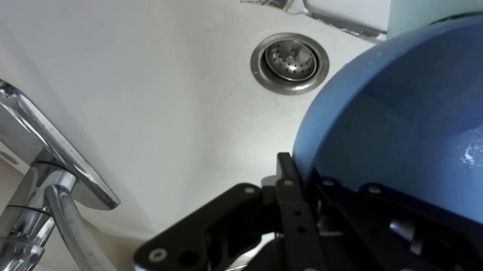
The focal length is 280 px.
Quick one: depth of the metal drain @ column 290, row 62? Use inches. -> 16.8 inches
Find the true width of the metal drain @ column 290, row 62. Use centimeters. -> 11.7 centimeters
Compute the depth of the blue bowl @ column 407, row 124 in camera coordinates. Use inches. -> 7.3 inches
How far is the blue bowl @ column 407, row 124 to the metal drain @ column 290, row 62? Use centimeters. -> 26.7 centimeters
